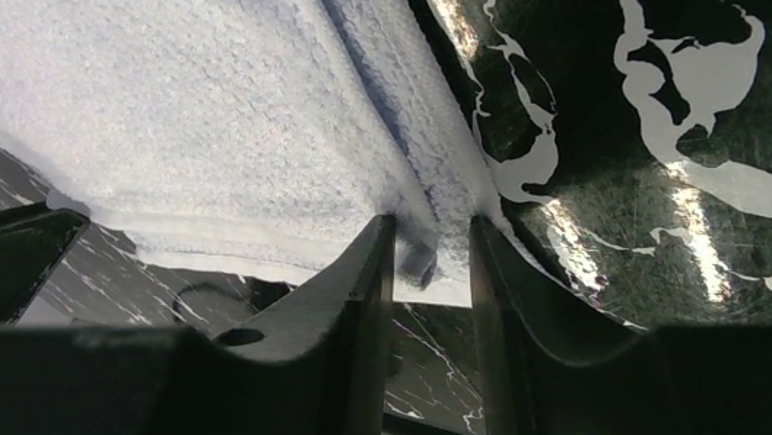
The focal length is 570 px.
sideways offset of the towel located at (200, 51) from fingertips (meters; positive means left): 0.056
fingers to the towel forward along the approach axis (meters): 0.029
